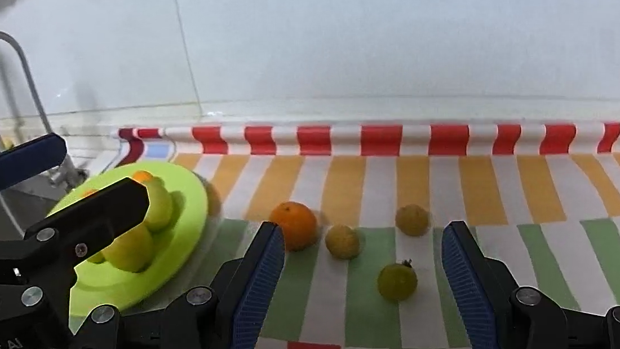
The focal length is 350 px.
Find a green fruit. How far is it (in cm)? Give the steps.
Position in the image: (397, 283)
Edges: (377, 290), (416, 274)
Apparent size = sqrt((416 - 377)^2 + (290 - 274)^2) = 42 px
True size ≈ 2.9 cm
Distance from the camera = focal length * true size / apparent size = 350 * 2.9 / 42 = 24.2 cm
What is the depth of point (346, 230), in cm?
26.9
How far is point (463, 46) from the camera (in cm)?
34.4
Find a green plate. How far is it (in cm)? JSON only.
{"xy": [177, 238], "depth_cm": 27.1}
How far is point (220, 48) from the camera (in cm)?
36.3
